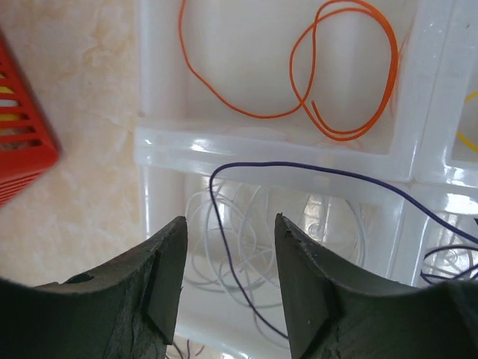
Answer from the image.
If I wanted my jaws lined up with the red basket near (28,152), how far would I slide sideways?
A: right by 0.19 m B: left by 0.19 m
B
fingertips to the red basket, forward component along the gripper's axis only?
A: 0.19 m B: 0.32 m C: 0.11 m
C
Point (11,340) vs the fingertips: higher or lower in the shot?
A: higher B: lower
B
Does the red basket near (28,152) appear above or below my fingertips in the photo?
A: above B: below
A
